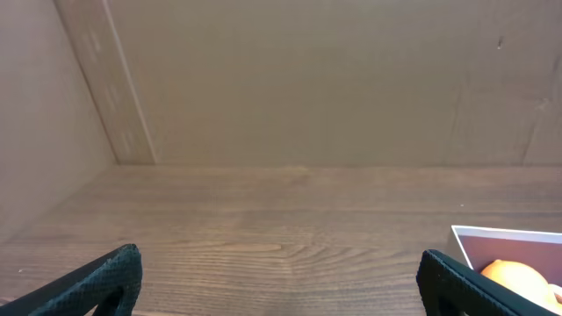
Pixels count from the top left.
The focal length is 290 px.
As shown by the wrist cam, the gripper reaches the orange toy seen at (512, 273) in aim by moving down.
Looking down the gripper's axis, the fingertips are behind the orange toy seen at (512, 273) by 5.1 inches.
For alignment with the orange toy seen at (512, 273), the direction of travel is right.
